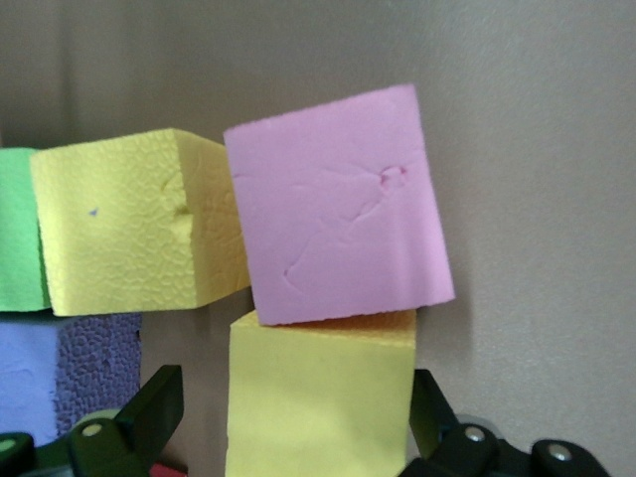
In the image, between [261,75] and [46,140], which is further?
[46,140]

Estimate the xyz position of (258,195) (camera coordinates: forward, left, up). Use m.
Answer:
(0.115, 0.019, 0.014)

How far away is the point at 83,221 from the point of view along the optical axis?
4.91 inches

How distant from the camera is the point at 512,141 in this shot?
155 millimetres

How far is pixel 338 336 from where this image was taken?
0.114 meters

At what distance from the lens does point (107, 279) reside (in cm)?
12.4

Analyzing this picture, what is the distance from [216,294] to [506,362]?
4.82 inches

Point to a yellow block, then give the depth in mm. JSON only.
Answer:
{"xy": [318, 398], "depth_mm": 116}

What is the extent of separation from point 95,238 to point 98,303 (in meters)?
0.022

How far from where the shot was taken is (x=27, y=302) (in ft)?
0.434

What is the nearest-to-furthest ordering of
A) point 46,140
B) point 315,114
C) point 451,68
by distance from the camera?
point 315,114, point 451,68, point 46,140

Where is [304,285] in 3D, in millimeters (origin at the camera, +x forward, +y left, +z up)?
(114, 5, -13)

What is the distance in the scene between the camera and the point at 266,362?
118 millimetres

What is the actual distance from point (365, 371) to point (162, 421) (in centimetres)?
7.5

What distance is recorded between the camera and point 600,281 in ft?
0.497

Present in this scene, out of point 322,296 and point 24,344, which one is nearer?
point 322,296

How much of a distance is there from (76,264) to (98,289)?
0.012m

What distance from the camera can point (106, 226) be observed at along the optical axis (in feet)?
0.405
